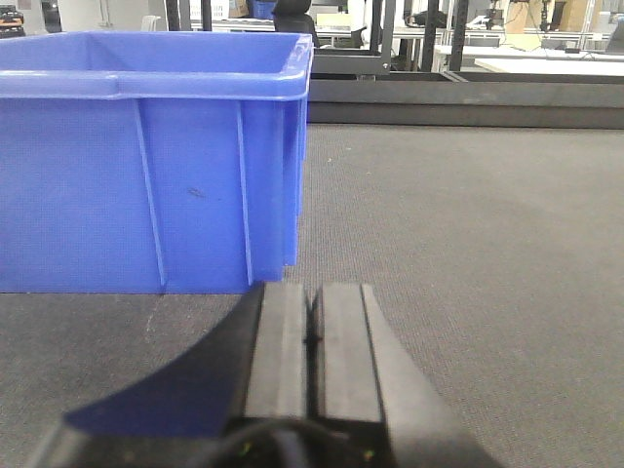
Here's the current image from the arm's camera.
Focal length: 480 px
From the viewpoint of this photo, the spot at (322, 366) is 9 centimeters away.
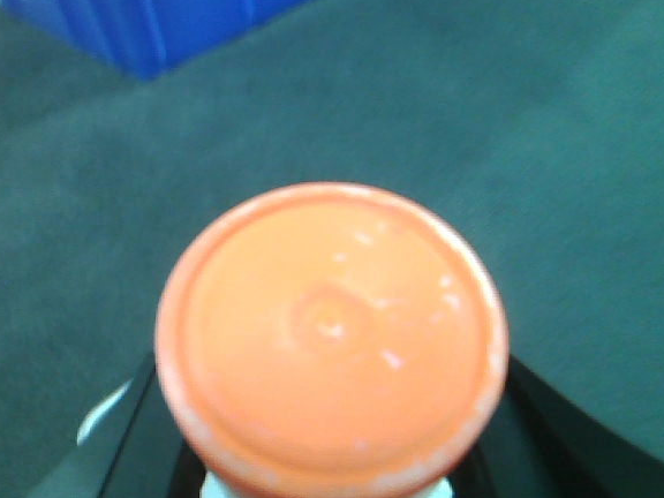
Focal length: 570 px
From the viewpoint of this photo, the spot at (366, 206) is 9 centimeters away.
